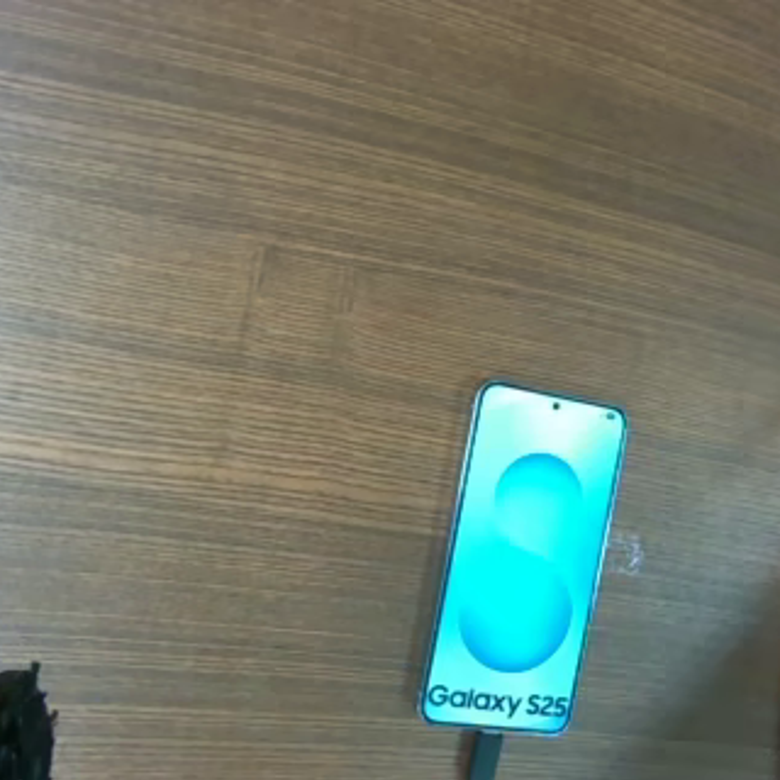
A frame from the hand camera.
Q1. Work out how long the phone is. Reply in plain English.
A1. Somewhere around 14.5cm.

